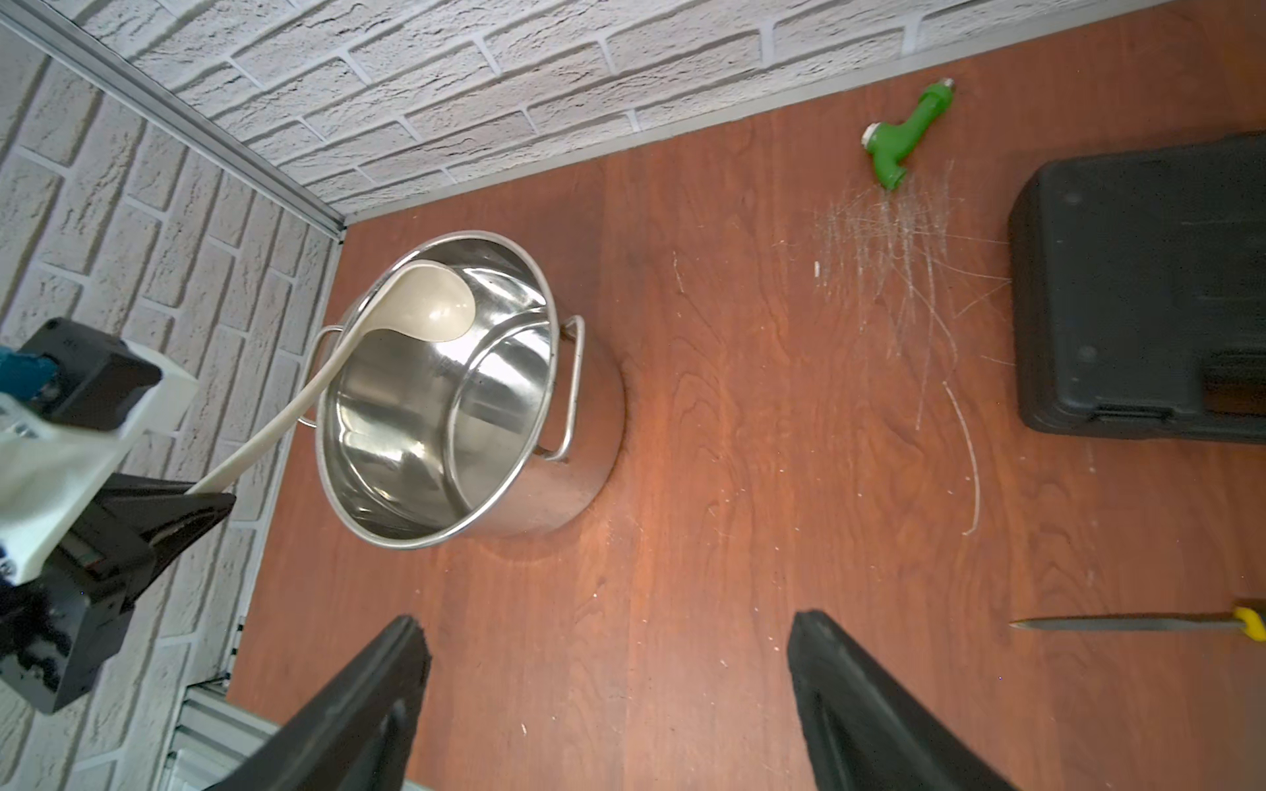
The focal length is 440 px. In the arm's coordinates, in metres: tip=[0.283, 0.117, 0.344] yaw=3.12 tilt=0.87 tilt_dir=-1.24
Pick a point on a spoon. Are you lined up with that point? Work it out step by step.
Spoon: pixel (424, 300)
Spot straight below the gripper: (757, 577)
Error right in the image ≈ -0.293 m
Error up in the image ≈ 0.245 m
Image right, in the arm's axes = (cos(yaw), sin(yaw)) = (cos(3.12), sin(3.12)) = (-1.000, 0.022)
Image up, in the arm's axes = (-sin(yaw), cos(yaw)) = (-0.022, -1.000)
Move = error right × image right + error up × image up = -0.293 × (-1.000, 0.022) + 0.245 × (-0.022, -1.000) = (0.288, -0.251) m
Target = tip + move = (0.283, 0.117) + (0.288, -0.251) = (0.571, -0.134) m
Distance to move = √(0.288² + (-0.251)²) = 0.382 m
Lined up (within 0.02 m)? 0.382 ≥ 0.02, so no
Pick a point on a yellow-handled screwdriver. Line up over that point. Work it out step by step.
Yellow-handled screwdriver: pixel (1118, 621)
Spot straight below the gripper: (757, 577)
Error right in the image ≈ 0.233 m
Error up in the image ≈ -0.021 m
Image right, in the arm's axes = (cos(yaw), sin(yaw)) = (cos(3.12), sin(3.12)) = (-1.000, 0.022)
Image up, in the arm's axes = (-sin(yaw), cos(yaw)) = (-0.022, -1.000)
Move = error right × image right + error up × image up = 0.233 × (-1.000, 0.022) + (-0.021) × (-0.022, -1.000) = (-0.233, 0.026) m
Target = tip + move = (0.283, 0.117) + (-0.233, 0.026) = (0.050, 0.143) m
Distance to move = √((-0.233)² + 0.026²) = 0.234 m
Already lined up (within 0.02 m)? 0.234 ≥ 0.02, so no
